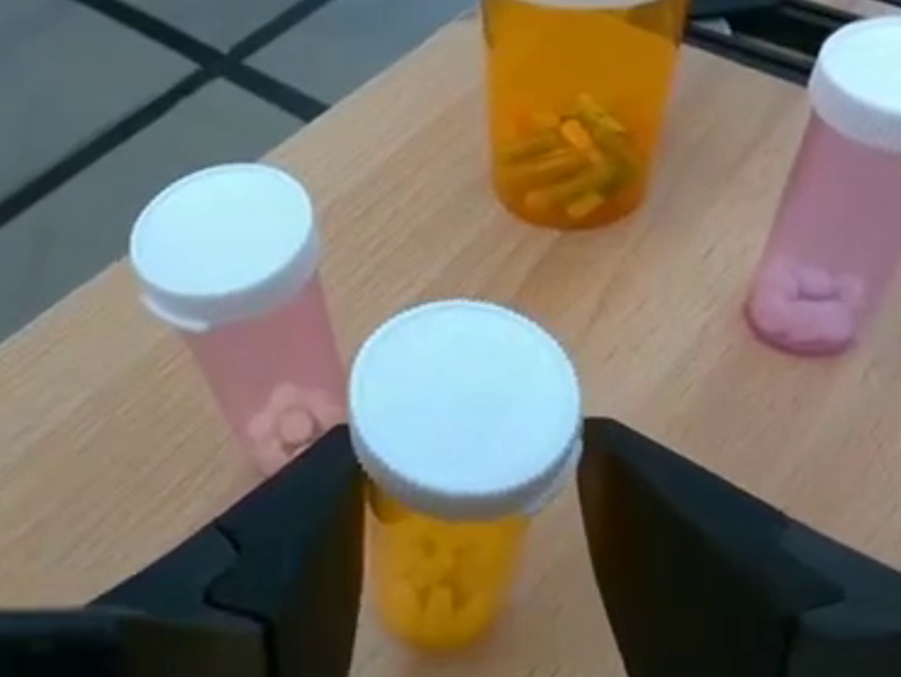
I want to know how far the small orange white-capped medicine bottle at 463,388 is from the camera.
The depth is 0.091 m.
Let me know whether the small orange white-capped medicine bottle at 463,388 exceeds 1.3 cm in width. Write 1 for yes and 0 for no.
1
